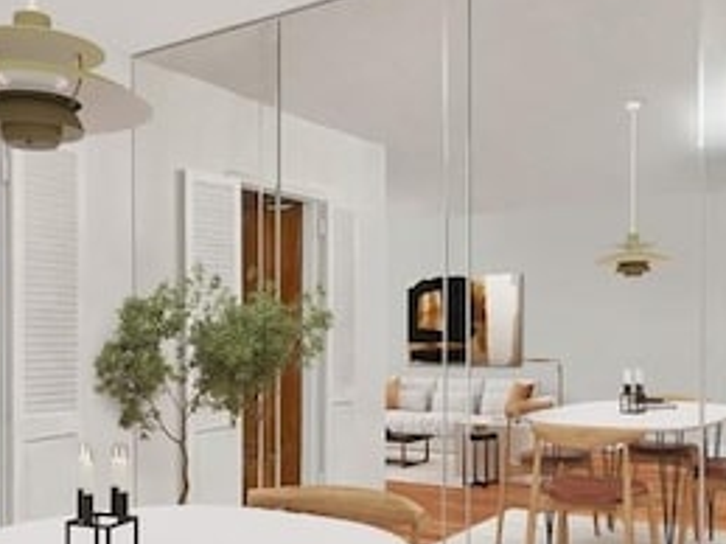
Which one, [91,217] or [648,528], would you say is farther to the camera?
[91,217]

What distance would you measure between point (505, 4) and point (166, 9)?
4.90ft

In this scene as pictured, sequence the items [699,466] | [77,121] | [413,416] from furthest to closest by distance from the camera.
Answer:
1. [413,416]
2. [699,466]
3. [77,121]

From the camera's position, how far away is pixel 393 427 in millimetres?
3691

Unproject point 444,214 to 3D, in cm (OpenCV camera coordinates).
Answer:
(32, -22, 344)

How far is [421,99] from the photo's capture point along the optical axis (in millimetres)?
3597

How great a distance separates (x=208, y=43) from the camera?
4.23 m

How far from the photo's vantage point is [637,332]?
9.86ft

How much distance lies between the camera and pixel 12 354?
149 inches

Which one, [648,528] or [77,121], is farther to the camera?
[648,528]

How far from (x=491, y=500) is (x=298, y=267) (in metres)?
1.39

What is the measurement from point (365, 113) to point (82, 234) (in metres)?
1.47

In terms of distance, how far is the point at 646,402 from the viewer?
2976 millimetres

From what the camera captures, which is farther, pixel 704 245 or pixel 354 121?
pixel 354 121

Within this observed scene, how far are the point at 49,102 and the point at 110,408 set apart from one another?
9.32ft

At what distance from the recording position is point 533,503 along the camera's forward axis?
11.0 ft

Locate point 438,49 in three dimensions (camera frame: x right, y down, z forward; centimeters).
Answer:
(31, -89, 353)

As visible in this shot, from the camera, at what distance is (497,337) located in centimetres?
337

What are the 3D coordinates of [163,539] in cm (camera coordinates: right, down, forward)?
(-45, 61, 196)

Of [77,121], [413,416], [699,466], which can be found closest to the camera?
[77,121]

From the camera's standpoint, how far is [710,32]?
286cm

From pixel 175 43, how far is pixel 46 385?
1.76m

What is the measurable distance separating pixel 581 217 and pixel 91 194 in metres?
2.35
